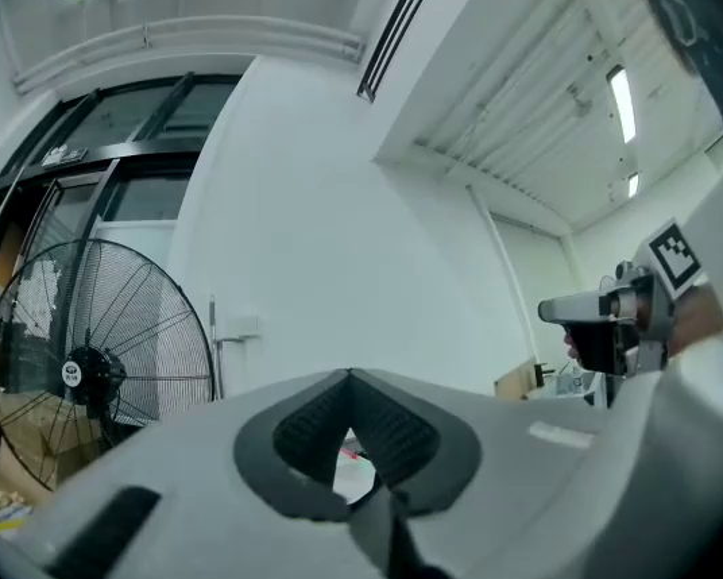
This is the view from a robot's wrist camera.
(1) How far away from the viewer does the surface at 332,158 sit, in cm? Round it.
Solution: 122 centimeters, roughly.
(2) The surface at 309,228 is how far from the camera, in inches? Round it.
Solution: Around 39 inches.
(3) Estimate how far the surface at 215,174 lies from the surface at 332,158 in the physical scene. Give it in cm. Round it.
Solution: About 77 centimeters, straight-line.
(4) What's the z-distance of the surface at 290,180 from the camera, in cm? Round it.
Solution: Somewhere near 103 centimeters.
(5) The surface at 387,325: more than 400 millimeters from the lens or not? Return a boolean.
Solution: true
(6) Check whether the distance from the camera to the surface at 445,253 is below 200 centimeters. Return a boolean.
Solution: true
